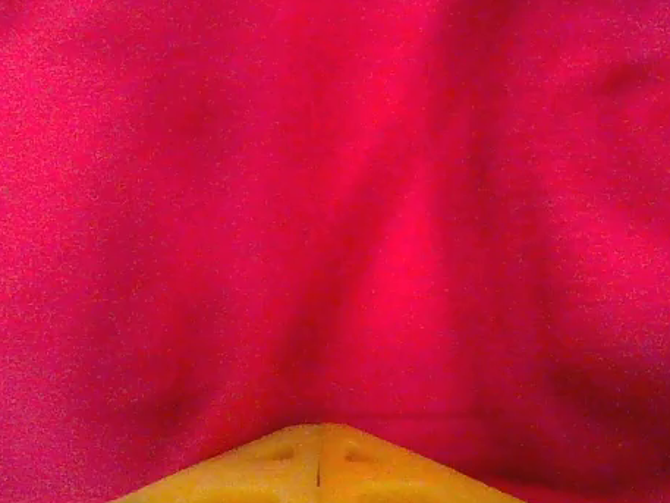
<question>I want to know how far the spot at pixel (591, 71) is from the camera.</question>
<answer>9.2 centimeters</answer>
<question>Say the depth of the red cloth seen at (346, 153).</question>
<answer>8.8 centimeters</answer>
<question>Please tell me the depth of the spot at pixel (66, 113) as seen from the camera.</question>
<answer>8.4 centimeters</answer>
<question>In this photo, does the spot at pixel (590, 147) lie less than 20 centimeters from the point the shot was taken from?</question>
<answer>Yes</answer>
